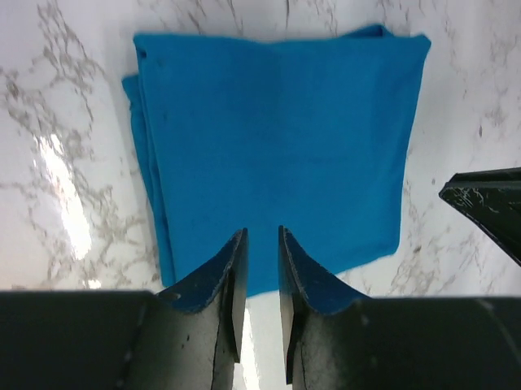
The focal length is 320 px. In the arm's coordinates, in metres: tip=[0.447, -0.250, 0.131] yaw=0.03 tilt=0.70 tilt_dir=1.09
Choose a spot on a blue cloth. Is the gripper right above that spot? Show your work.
Blue cloth: pixel (259, 137)
Spot straight below the gripper: (214, 189)
Offset right in the picture ≈ 0.036 m
Offset up in the picture ≈ 0.035 m
Picture right, in the arm's axes = (cos(yaw), sin(yaw)) = (cos(0.03), sin(0.03)) = (1.000, 0.030)
Picture up, in the arm's axes = (-sin(yaw), cos(yaw)) = (-0.030, 1.000)
Move = offset right × picture right + offset up × picture up = 0.036 × (1.000, 0.030) + 0.035 × (-0.030, 1.000) = (0.035, 0.036) m
New position = tip + move = (0.447, -0.250) + (0.035, 0.036) = (0.482, -0.214) m
Distance to move = √(0.035² + 0.036²) = 0.050 m
Lined up (within 0.02 m)? 0.050 ≥ 0.02, so no
